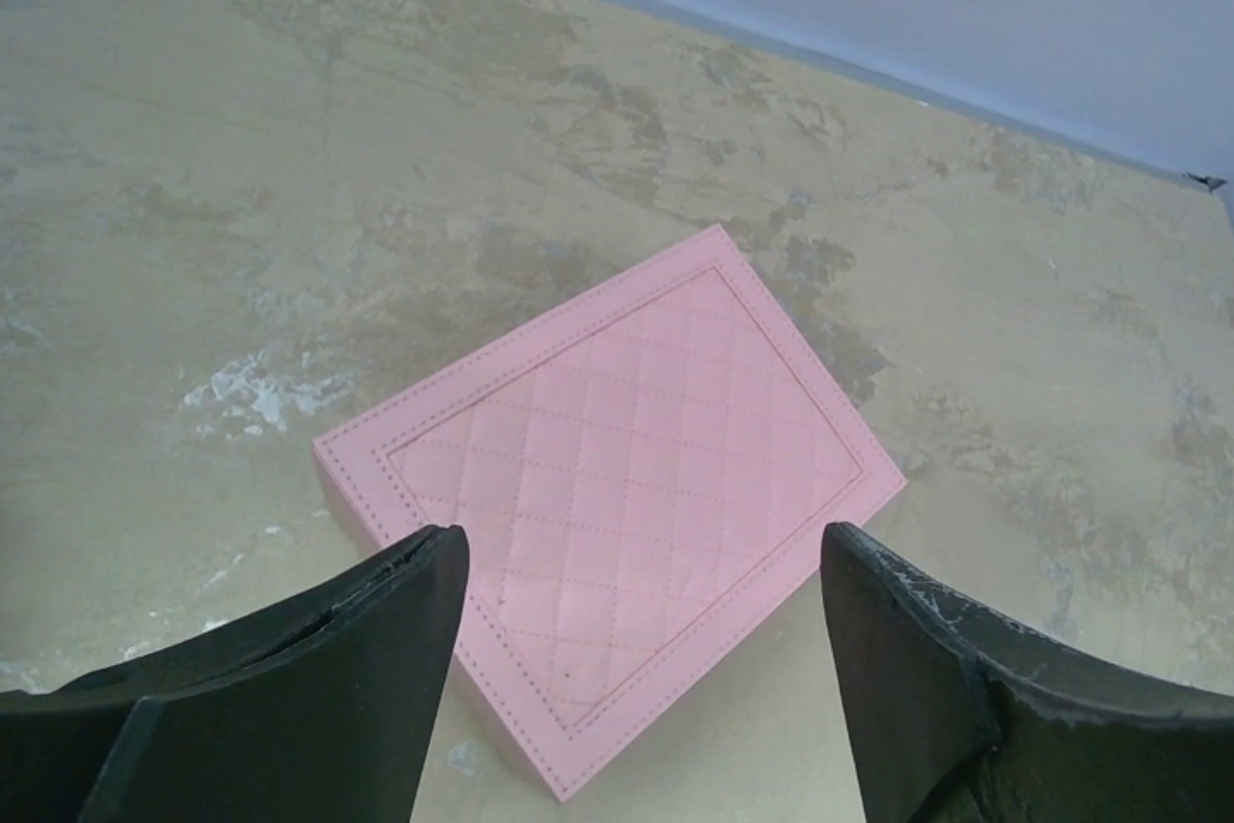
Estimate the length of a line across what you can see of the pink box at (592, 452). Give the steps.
Actual size ≈ 16.9 cm
Endpoints: (503, 337), (738, 641)
Size in pixels = sqrt((738 - 503)^2 + (641 - 337)^2) = 384 px
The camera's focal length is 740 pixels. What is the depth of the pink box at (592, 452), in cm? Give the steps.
Distance from the camera = focal length * actual size / size in pixels = 740 * 16.9 / 384 = 32.6 cm
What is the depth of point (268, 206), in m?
0.412
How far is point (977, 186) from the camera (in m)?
0.648
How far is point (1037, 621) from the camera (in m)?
0.521
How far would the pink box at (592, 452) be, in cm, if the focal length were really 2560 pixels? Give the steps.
Distance from the camera = focal length * actual size / size in pixels = 2560 * 16.9 / 384 = 112.7 cm
